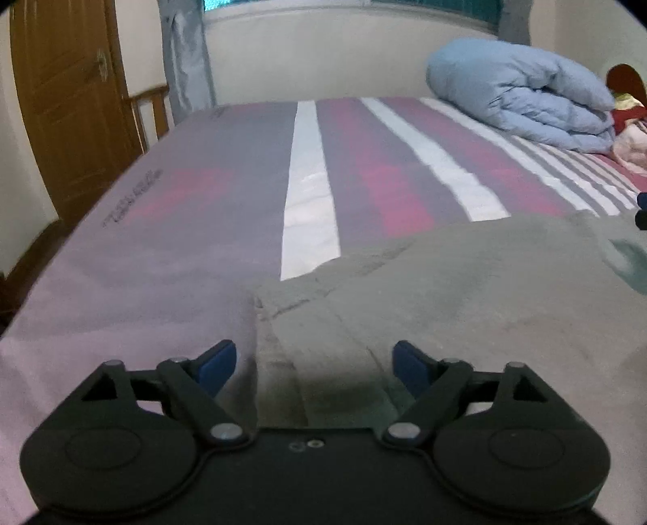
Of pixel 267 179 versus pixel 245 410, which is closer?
pixel 245 410

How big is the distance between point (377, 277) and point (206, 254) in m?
0.157

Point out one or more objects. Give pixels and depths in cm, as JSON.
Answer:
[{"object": "bed sheet", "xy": [202, 250], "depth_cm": 27.1}]

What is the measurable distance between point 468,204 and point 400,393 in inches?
9.97

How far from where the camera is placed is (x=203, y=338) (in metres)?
0.198

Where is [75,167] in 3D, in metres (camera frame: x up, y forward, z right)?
(0.599, 1.190, -1.349)

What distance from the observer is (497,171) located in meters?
0.378

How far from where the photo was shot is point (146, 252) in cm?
27.2

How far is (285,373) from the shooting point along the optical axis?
163 millimetres

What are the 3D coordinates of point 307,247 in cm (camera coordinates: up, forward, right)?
(2.4, 26.8, -0.9)

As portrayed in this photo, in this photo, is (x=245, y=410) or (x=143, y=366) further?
(x=143, y=366)

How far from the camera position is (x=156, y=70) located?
1.005 meters

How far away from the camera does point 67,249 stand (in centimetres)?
28.8

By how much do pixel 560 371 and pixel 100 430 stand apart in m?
0.225

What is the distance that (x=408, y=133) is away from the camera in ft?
1.698

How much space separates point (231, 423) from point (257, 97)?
1.464m

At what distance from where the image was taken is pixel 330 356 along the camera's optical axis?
168 millimetres
